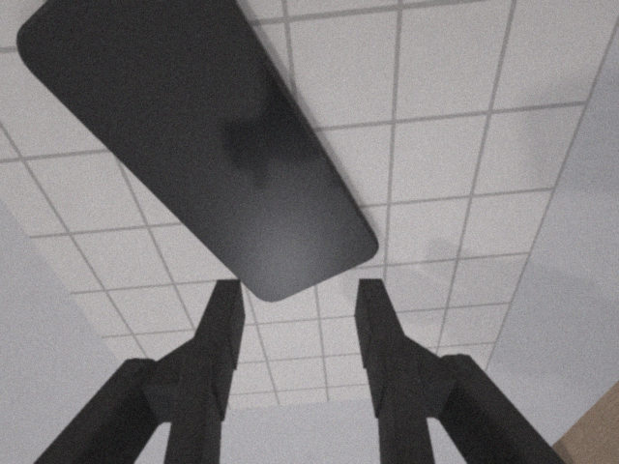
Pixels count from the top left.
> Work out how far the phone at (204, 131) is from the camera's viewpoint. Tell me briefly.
0.131 m or so.
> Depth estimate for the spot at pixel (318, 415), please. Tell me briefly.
Roughly 0.282 m from the viewpoint.
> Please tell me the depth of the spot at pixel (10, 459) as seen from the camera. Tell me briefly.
Approximately 0.312 m.
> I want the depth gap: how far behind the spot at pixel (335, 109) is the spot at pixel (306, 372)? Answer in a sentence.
The gap is 0.108 m.
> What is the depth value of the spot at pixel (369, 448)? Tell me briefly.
Maybe 0.322 m.
